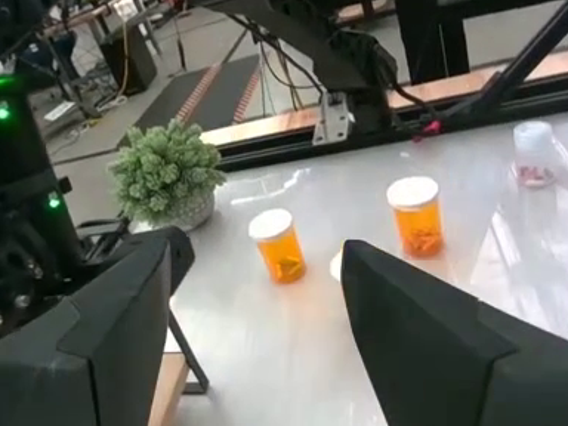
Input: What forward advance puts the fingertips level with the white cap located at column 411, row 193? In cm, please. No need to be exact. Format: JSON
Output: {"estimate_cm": 33}
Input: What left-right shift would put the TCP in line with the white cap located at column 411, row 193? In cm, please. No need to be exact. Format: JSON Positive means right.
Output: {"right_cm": 18}
